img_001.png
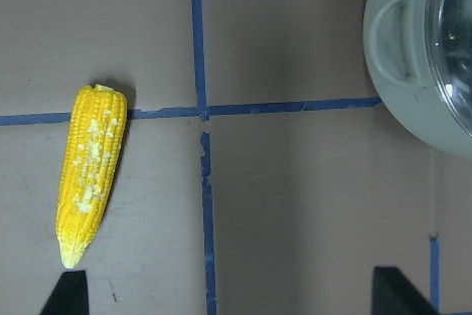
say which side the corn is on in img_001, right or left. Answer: left
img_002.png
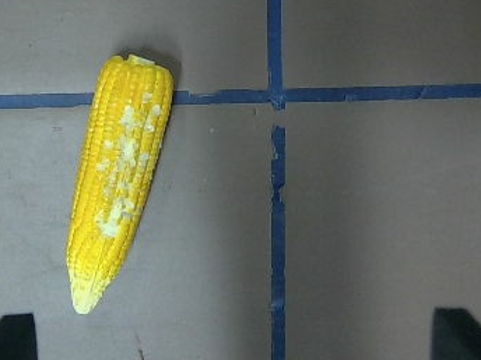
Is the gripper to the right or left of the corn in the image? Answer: right
